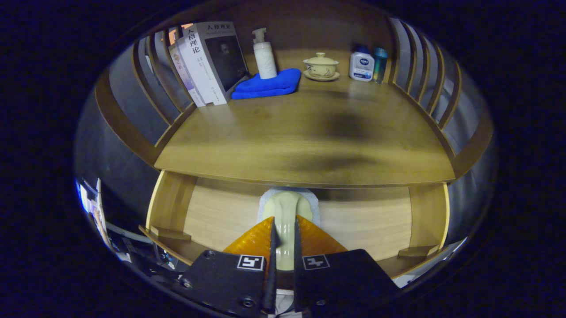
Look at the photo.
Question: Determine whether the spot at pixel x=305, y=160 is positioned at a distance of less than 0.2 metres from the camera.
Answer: yes

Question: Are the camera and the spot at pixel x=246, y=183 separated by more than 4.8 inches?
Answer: yes

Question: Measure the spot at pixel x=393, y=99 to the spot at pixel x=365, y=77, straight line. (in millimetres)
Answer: 107 millimetres

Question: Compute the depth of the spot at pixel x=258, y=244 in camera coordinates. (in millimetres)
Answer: 85 millimetres

